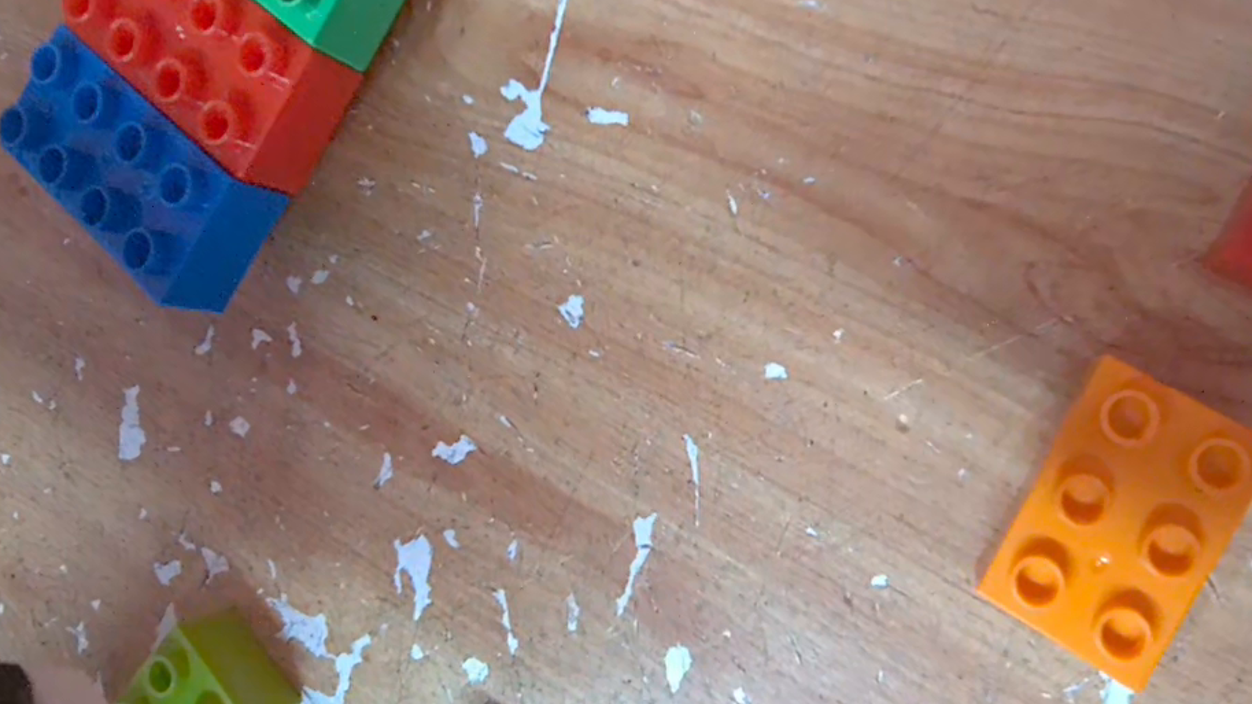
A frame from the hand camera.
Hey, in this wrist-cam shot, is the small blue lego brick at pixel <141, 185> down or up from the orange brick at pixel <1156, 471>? up
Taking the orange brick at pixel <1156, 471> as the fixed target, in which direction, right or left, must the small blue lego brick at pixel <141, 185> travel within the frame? right
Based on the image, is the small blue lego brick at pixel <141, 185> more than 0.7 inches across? yes
